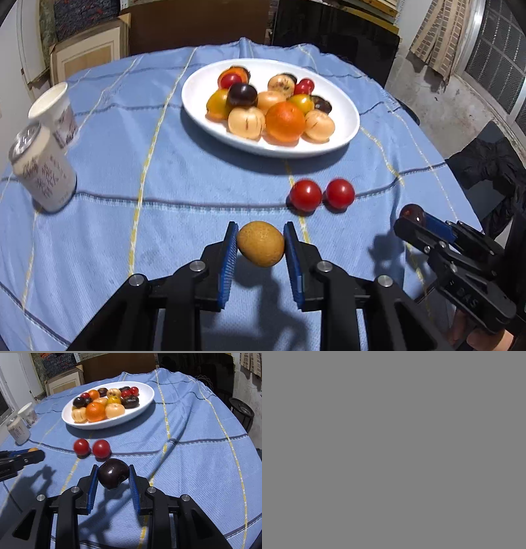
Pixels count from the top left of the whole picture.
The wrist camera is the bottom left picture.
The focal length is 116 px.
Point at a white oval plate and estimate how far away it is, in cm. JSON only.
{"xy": [148, 391], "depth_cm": 29.4}
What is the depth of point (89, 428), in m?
0.228
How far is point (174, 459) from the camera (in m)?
0.157
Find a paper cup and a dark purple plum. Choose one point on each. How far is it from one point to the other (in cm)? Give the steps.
Paper cup: pixel (27, 414), depth ≈ 34.4 cm
Dark purple plum: pixel (113, 474), depth ≈ 10.4 cm
Offset in the image plane ≈ 35.1 cm
Depth offset = 34.4 − 10.4 = 24.0 cm
Straight-line distance = √(offset in the image plane² + depth offset²) = √(35.1² + 24.0²) = 42.5 cm
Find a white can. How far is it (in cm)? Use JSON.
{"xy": [18, 431], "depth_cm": 28.1}
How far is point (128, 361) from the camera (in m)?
1.026
